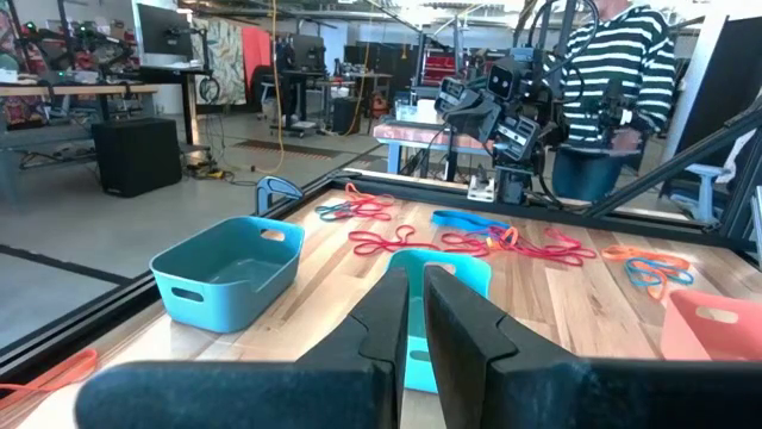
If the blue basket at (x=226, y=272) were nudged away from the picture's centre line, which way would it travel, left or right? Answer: left
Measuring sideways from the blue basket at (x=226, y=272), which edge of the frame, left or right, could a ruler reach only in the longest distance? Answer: right
